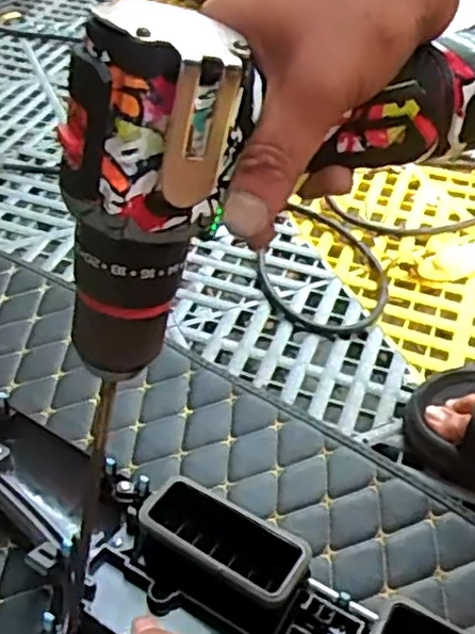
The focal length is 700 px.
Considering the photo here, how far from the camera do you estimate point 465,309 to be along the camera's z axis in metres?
0.76

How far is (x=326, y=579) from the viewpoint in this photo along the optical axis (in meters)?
0.54

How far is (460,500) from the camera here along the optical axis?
59.0 centimetres

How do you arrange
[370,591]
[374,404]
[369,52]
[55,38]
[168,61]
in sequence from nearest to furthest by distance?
[168,61]
[369,52]
[370,591]
[374,404]
[55,38]

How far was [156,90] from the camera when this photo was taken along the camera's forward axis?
232mm

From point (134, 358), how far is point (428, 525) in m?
0.35

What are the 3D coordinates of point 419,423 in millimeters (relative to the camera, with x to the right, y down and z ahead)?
(160, 93, 624)

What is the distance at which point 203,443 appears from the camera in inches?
24.41

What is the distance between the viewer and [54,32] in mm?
1249

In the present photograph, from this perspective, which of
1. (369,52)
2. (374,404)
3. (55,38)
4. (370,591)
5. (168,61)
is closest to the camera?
(168,61)

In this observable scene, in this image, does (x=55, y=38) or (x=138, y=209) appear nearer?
(x=138, y=209)

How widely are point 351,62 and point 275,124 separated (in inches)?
1.37

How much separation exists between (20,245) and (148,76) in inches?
25.18

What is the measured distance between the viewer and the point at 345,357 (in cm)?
70.9

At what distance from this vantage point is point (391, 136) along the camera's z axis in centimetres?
29.5

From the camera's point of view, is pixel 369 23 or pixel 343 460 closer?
pixel 369 23

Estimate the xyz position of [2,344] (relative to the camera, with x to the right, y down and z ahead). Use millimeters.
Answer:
(-235, 28, 699)

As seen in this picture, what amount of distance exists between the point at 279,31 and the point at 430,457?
1.489 ft

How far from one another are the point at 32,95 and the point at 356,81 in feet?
3.10

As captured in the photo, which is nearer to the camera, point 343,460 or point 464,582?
point 464,582

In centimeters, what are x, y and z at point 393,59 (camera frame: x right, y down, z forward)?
(5.7, -9.4, 25.5)

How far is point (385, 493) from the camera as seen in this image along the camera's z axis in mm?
586

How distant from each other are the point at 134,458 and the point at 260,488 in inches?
4.37
